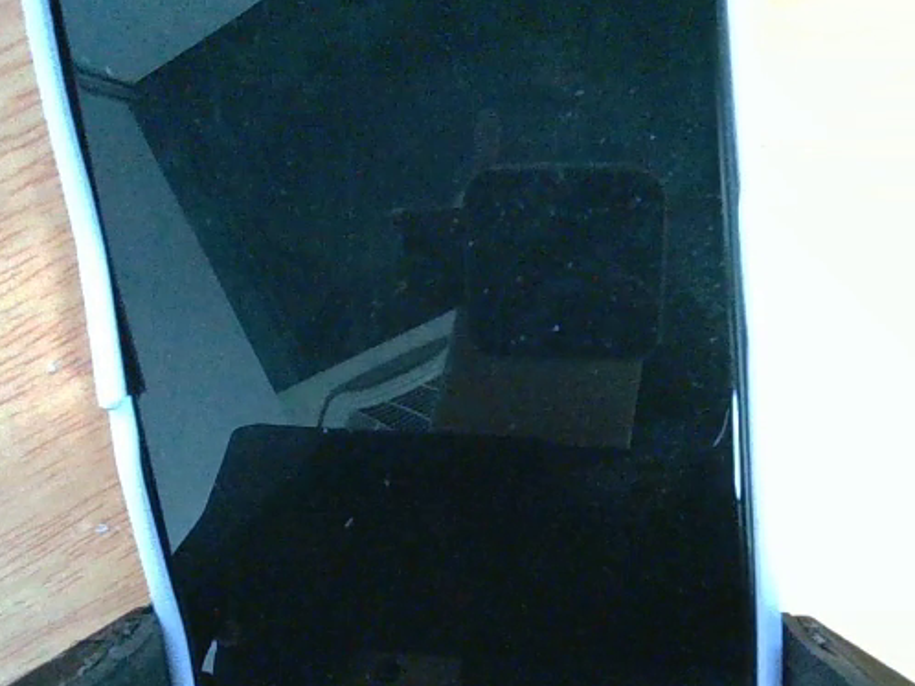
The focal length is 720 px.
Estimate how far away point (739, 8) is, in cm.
9.1
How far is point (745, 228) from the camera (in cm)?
8.6
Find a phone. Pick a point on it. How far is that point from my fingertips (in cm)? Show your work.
Where the fingertips would meet: pixel (473, 654), depth ≈ 9.5 cm
Phone: pixel (403, 212), depth ≈ 8.8 cm
Forward = object depth - fingertip depth = 8.8 - 9.5 = -0.7 cm
Right of the fingertips ≈ -0.9 cm
Down from the fingertips ≈ -5.7 cm
Total distance = √(forward² + right² + down²) = √((-0.7)² + (-0.9)² + (-5.7)²) = 5.8 cm
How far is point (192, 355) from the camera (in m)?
0.087
